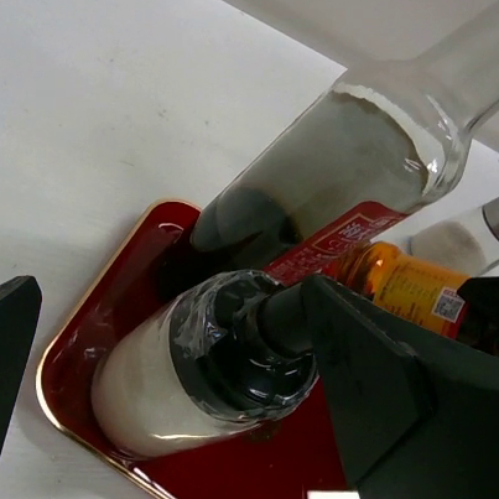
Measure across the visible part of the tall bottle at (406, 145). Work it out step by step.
Physical size: about 6.1 cm
Endpoints: (358, 67), (438, 197)
Size in the image = sqrt((438 - 358)^2 + (197 - 67)^2) = 153 px
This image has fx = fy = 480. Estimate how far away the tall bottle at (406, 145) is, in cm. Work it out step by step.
Depth = focal length * physical size / size in the image = 480 * 6.1 / 153 = 19.1 cm
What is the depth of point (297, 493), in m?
0.28
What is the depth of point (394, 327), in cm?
9.9
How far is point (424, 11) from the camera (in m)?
0.55
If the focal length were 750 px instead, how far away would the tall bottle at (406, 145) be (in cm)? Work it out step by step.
Depth = focal length * physical size / size in the image = 750 * 6.1 / 153 = 29.9 cm
